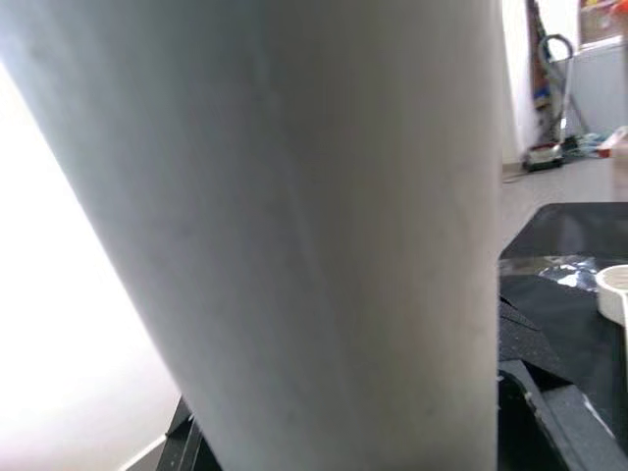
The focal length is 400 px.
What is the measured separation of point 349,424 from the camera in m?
0.058

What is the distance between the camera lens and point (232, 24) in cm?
3.8

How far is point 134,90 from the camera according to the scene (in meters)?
0.040

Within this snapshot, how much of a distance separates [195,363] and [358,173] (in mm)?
36

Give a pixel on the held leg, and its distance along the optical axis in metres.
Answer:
(293, 235), 0.045 metres

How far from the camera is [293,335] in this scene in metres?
0.051

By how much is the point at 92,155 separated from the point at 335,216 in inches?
1.12

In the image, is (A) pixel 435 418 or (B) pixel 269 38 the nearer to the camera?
(B) pixel 269 38

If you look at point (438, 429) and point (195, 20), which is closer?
point (195, 20)

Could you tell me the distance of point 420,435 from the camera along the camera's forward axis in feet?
0.199

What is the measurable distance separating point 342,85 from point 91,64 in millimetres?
25

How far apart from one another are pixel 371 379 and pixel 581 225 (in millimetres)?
639

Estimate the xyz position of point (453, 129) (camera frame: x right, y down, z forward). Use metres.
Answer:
(0.016, -0.012, 0.046)

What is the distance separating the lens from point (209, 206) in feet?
0.145

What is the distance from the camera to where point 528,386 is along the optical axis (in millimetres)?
65

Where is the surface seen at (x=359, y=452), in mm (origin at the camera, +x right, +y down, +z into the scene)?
(7, 33, 60)

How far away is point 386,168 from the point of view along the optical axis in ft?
0.142
